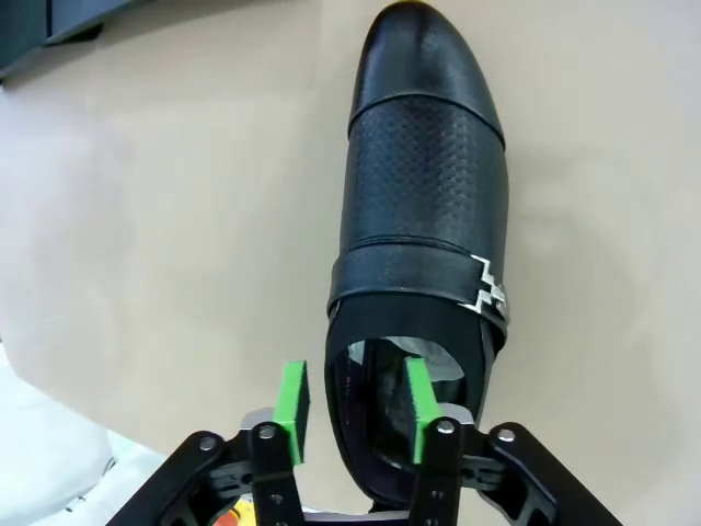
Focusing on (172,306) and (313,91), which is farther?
(172,306)

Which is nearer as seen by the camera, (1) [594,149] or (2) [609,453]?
(1) [594,149]

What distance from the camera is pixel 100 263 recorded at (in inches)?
12.34

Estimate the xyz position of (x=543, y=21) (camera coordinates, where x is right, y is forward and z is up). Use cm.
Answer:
(11.8, 18.8, 15.3)

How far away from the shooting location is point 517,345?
234mm

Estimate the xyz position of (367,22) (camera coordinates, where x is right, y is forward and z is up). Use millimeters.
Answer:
(11, 217, 157)

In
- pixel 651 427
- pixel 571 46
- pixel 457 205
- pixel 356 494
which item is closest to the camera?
pixel 457 205

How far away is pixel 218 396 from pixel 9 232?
349mm

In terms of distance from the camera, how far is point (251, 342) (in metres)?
0.284

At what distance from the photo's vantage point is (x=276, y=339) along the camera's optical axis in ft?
0.909

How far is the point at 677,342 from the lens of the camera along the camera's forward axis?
0.202 m

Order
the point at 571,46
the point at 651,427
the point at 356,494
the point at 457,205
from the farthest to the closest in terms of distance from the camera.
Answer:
the point at 356,494 > the point at 651,427 > the point at 571,46 > the point at 457,205

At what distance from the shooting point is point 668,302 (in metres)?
0.200

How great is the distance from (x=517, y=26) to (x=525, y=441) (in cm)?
22.6

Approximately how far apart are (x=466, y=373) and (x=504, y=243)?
6.7 cm

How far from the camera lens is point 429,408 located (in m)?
0.110

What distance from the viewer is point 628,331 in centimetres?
21.2

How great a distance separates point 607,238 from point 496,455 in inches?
7.04

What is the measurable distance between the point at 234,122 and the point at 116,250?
6.23 inches

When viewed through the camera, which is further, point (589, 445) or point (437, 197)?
point (589, 445)

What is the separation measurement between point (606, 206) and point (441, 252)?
12.9cm

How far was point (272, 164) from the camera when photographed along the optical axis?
0.828 ft

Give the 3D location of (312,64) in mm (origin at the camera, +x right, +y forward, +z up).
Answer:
(-24, 232, 134)
